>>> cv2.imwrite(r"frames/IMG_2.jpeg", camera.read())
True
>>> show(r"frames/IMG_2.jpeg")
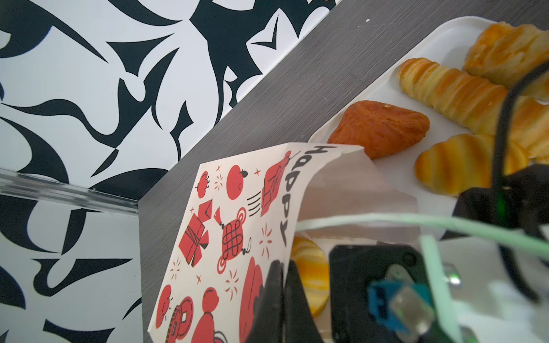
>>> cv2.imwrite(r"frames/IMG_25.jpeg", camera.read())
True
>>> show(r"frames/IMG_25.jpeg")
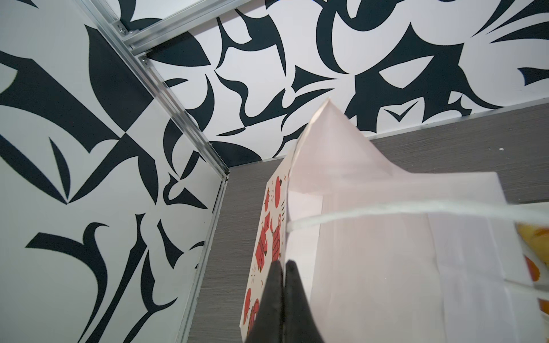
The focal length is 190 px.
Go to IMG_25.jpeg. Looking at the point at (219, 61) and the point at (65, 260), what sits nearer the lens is the point at (65, 260).
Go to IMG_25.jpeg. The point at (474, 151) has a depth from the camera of 44.1 centimeters.
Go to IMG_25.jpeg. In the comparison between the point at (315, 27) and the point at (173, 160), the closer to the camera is the point at (315, 27).
